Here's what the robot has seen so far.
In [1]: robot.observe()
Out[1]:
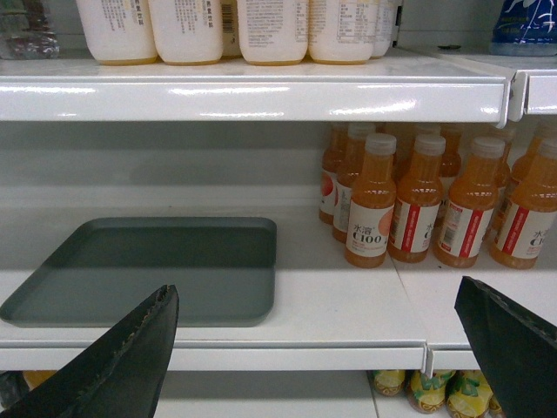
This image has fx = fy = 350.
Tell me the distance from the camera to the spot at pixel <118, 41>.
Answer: About 31.6cm
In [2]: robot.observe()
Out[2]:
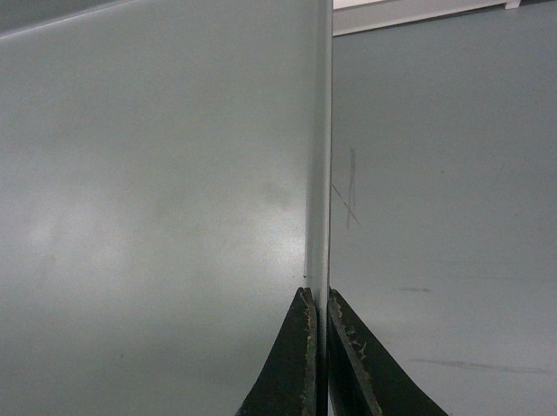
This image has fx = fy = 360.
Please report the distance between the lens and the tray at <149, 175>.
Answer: About 14.2cm
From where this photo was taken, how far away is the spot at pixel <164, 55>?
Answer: About 16.9cm
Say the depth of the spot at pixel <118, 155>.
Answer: About 15.1cm
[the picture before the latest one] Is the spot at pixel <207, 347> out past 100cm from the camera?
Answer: No
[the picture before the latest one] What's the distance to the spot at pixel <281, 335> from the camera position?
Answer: About 41.7cm
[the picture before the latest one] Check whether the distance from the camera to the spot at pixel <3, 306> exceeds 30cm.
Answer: Yes
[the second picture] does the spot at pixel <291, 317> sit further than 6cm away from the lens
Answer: Yes
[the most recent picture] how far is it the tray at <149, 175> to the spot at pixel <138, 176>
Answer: About 0.5cm
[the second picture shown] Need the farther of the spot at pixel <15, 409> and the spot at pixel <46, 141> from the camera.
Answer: The spot at pixel <46, 141>
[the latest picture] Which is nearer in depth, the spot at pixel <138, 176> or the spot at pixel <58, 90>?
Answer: The spot at pixel <138, 176>
